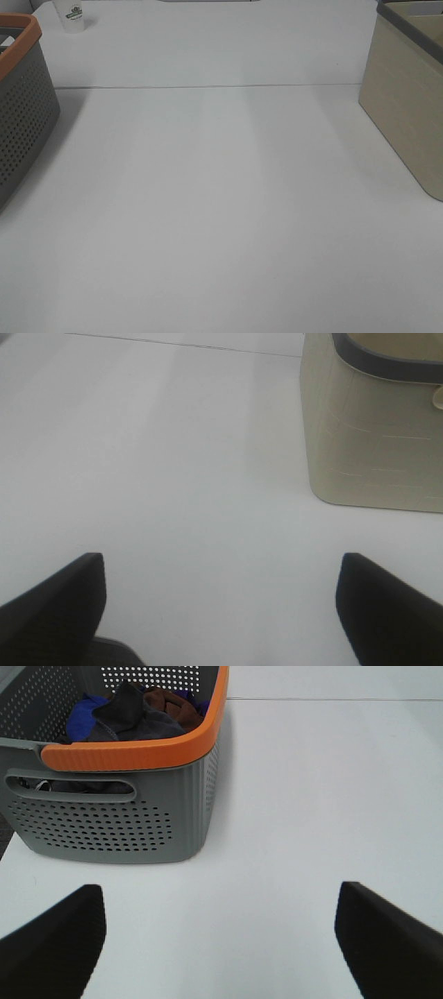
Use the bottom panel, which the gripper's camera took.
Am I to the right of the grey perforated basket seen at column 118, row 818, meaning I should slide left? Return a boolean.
True

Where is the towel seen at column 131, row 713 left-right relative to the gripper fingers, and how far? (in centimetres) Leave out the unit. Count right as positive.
-11.4

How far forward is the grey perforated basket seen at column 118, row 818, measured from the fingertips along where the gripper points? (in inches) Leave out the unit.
9.1

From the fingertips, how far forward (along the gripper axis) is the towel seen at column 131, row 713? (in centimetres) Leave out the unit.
38.3

